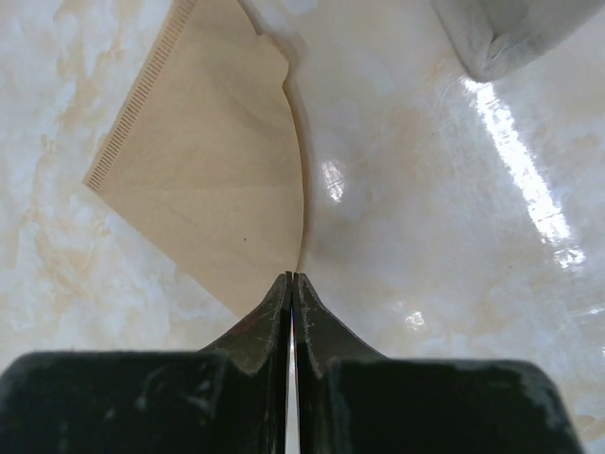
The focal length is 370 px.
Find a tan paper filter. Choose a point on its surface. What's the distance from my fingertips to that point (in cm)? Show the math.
Where the fingertips would meet: pixel (293, 280), depth ~ 14.9 cm
Tan paper filter: pixel (196, 165), depth ~ 16.5 cm
Forward = object depth - fingertip depth = 16.5 - 14.9 = 1.6 cm
Right of the fingertips ~ -4.4 cm
Down from the fingertips ~ -4.9 cm
Straight-line distance = sqrt(forward**2 + right**2 + down**2) = sqrt(1.6**2 + (-4.4)**2 + (-4.9)**2) = 6.8 cm
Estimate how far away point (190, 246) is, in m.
0.179
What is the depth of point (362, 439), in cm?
2.9
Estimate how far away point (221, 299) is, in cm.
18.2
